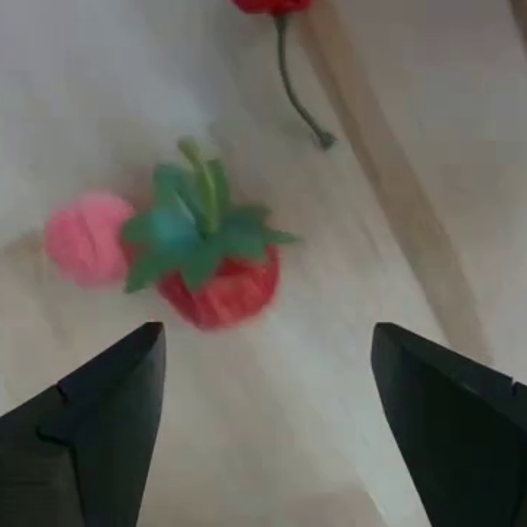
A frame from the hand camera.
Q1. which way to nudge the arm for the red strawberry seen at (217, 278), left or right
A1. Left.

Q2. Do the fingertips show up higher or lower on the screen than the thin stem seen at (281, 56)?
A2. Lower.

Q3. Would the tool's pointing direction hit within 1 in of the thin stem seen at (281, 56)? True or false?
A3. False.

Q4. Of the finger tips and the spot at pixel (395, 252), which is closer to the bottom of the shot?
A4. The finger tips.

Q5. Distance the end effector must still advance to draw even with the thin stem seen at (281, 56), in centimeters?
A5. 3.2 cm.

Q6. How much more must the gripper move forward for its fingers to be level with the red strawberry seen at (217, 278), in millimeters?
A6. 6 mm.

